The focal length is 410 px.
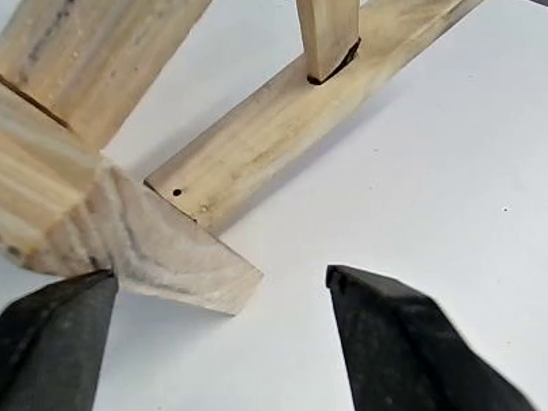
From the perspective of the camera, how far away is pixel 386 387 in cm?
7.2

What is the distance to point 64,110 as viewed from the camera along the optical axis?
3.84 inches

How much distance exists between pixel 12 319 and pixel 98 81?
6.0 centimetres

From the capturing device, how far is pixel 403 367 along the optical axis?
2.63 inches

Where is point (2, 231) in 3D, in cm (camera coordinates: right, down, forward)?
(-5.4, 0.5, 7.7)

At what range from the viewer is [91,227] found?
0.088 meters

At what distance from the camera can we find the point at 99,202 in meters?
0.087

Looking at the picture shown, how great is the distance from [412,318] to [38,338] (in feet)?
0.202

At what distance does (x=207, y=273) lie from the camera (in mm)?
148

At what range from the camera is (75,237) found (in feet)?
0.279

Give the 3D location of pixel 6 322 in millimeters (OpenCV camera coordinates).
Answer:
(-44, 19, 63)

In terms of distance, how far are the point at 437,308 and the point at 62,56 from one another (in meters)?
0.097

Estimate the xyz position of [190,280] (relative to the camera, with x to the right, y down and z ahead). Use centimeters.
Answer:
(-2.9, 2.6, 13.8)

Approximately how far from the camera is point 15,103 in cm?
9.1

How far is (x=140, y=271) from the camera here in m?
0.109

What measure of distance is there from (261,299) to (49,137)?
14.2 centimetres

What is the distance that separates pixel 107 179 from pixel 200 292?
7.4cm
